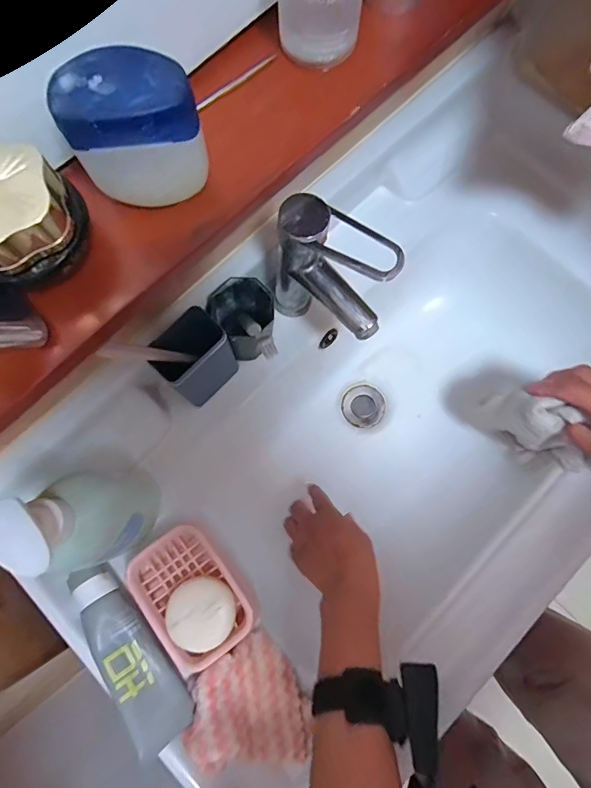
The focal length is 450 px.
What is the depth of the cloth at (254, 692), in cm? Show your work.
Edges: (256, 627), (256, 764)
Real size ~ 12.5 cm
Size in the image = 764 - 627 = 137 px
Depth = focal length * real size / size in the image = 450 * 12.5 / 137 = 41.1 cm
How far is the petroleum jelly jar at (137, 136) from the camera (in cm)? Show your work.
Edges: (131, 45), (132, 206)
Real size ~ 7.1 cm
Size in the image = sqrt((132 - 131)**2 + (206 - 45)**2) = 161 px
Depth = focal length * real size / size in the image = 450 * 7.1 / 161 = 19.8 cm
